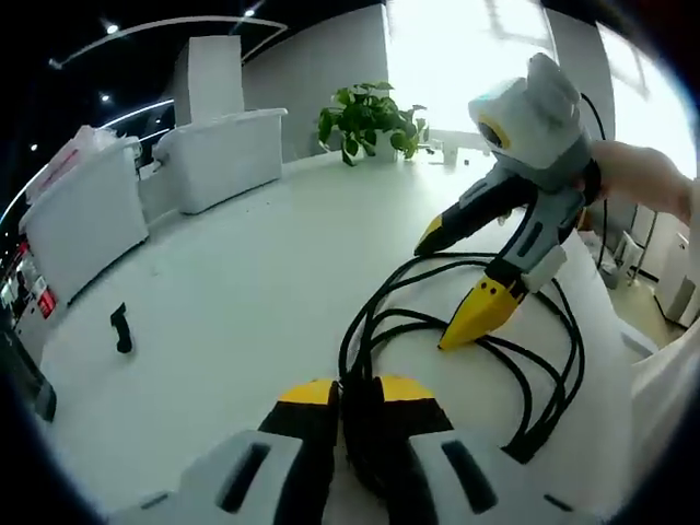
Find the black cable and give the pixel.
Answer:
(525,377)

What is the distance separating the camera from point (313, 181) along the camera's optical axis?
0.600 m

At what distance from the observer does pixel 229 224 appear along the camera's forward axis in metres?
0.387

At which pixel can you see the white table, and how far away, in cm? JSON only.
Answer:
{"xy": [241, 284], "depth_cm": 22.4}

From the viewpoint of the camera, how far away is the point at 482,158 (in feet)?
3.115

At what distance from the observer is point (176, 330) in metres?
0.169

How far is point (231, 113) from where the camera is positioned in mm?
1951

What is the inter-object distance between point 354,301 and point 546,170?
0.566 feet

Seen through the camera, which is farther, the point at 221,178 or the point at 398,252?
the point at 221,178

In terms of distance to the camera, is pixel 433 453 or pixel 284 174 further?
pixel 284 174

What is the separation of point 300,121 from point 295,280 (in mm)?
3124

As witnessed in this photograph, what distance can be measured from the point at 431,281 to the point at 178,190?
663 mm

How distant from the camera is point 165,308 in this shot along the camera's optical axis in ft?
0.644

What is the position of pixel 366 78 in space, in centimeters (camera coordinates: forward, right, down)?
(185.9, 9.7, -200.9)

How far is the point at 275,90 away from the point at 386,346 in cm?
365.7

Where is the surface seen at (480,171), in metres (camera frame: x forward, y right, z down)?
(0.652, 0.413, -0.322)

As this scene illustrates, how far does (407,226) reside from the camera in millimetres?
303

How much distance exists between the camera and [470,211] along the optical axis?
0.177 meters

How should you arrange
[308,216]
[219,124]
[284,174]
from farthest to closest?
[284,174] → [219,124] → [308,216]
